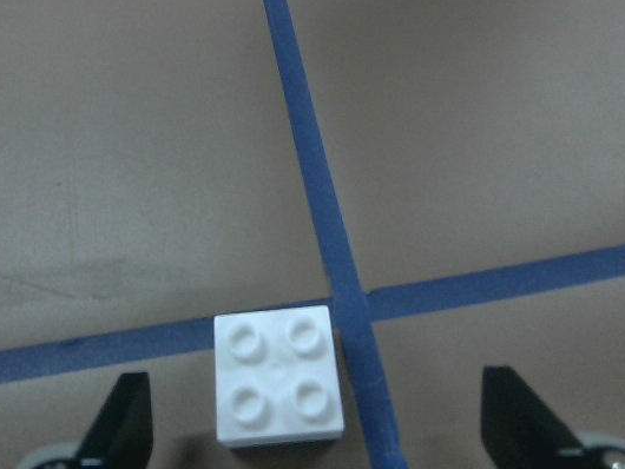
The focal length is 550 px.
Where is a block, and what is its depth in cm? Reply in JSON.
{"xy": [276, 374], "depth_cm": 14.2}
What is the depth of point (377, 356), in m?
0.17
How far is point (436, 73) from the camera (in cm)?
21.8
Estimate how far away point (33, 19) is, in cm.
24.4
